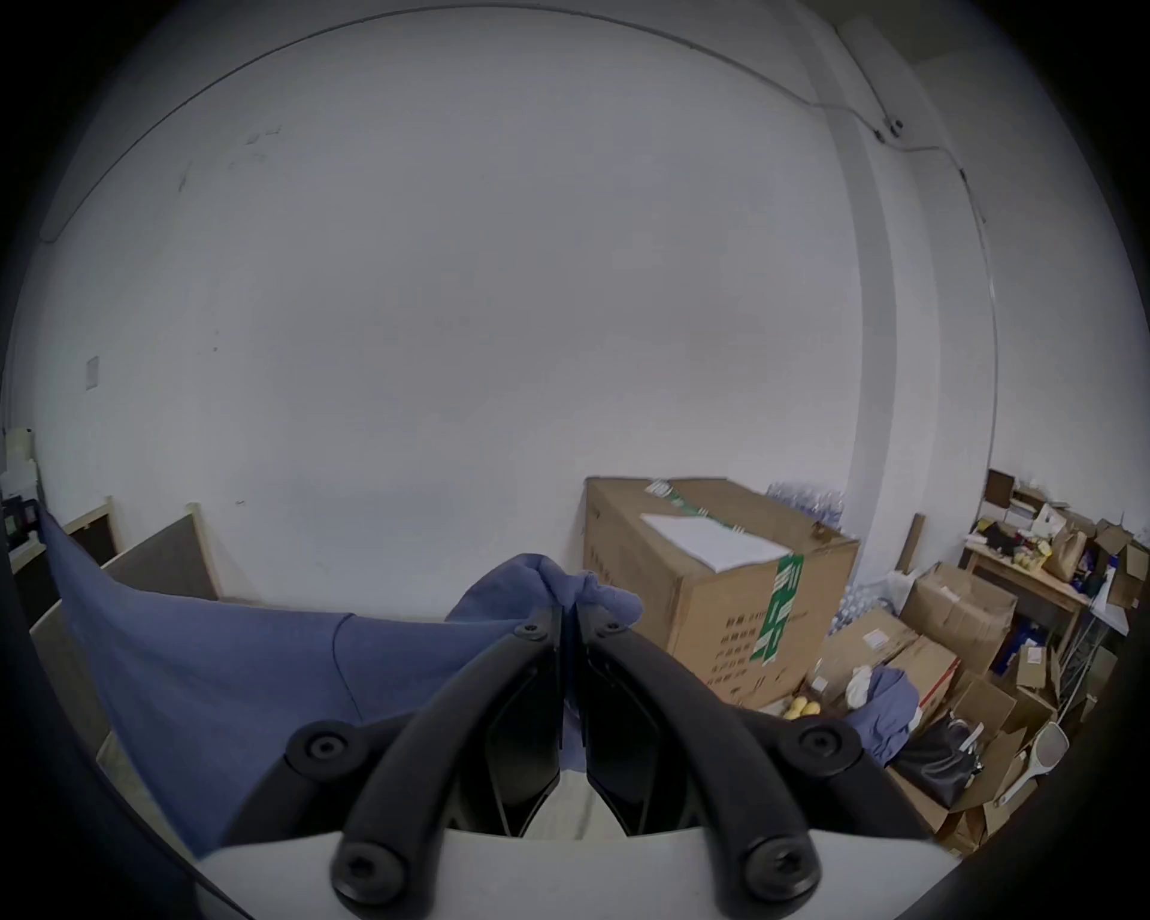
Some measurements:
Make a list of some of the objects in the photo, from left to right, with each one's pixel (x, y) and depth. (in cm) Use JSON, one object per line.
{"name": "white paper sheet", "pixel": [720, 548], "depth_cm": 61.4}
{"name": "large cardboard box", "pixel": [752, 633], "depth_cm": 58.4}
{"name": "plastic bottle pack", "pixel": [825, 505], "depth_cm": 116.8}

